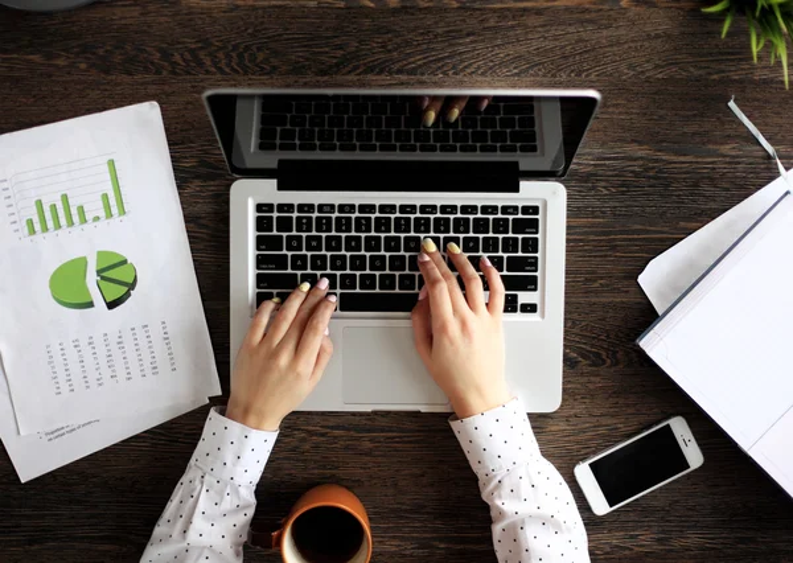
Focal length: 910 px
> Not the length, the width: how wide is the smartphone? Reply in plain English.
Maybe 5.4 centimeters.
> Not the length, the width: how wide is the laptop? Reply in plain English.
Maybe 32.4 centimeters.
> Tell me the actual length of the laptop screen @ (401,130). Reply in plain English.
About 33.3 centimeters, I think.
> distance from the smartphone @ (639,465) to the laptop screen @ (401,130)? Reply in plain English.
Looks like 40.5 centimeters.
> What size is the laptop hinge along its longest edge? Reply in plain English.
Around 23.0 centimeters long.
> Along its longest axis, how long is the laptop keyboard @ (393,250)? Reply in plain English.
Around 27.6 centimeters, longest side.
> From end to end, how long is the smartphone? Reply in plain English.
It's 12.0 centimeters long.
